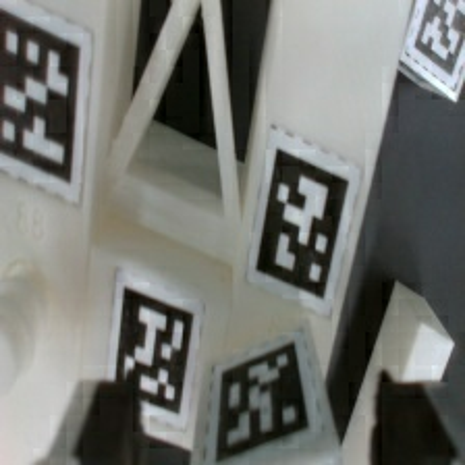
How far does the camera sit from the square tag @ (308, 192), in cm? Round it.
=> 9 centimetres
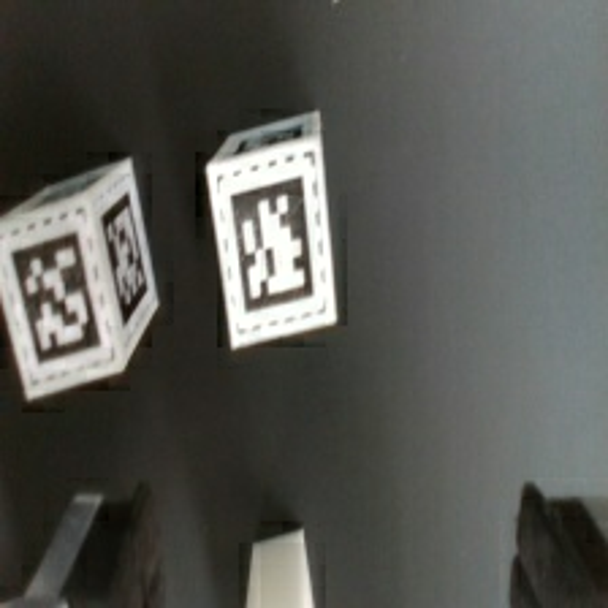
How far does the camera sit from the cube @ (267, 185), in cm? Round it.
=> 12 centimetres
